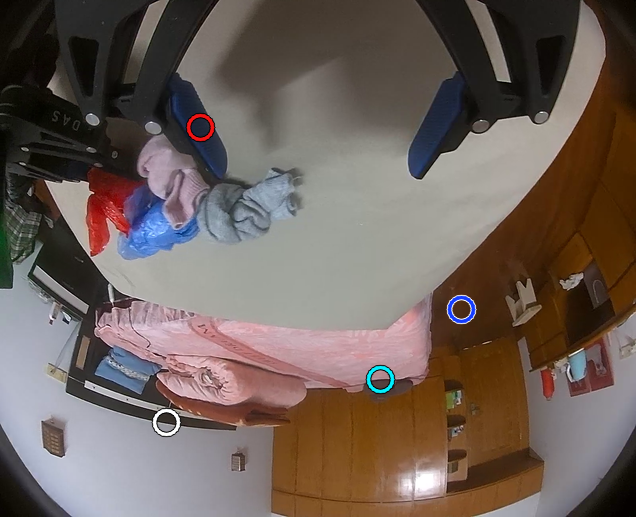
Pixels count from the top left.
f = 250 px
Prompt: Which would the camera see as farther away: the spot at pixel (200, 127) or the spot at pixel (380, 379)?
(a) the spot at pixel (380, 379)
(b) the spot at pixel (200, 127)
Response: (a)

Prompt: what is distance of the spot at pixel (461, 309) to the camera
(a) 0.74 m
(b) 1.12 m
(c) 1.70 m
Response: (c)

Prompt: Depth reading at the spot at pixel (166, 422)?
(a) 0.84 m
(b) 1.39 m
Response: (b)

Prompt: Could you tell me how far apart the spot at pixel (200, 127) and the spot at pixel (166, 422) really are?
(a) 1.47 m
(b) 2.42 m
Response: (b)

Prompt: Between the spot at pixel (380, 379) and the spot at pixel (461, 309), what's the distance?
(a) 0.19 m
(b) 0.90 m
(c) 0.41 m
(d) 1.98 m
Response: (b)

